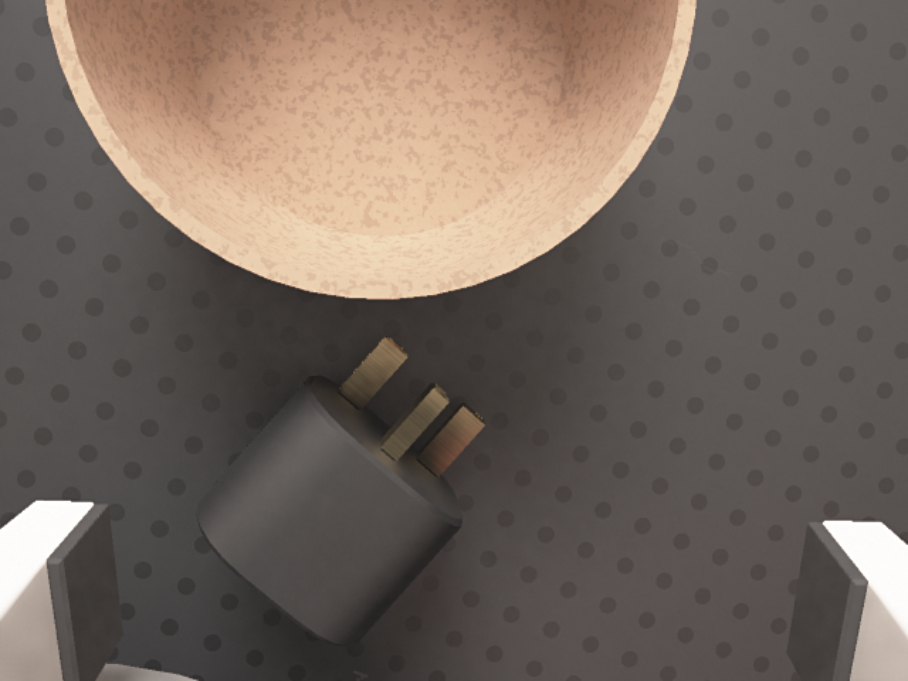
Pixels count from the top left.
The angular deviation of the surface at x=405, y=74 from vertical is 90 deg.
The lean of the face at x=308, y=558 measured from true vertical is 90 deg.
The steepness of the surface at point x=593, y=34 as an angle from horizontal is 71 deg.
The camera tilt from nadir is 7 deg.
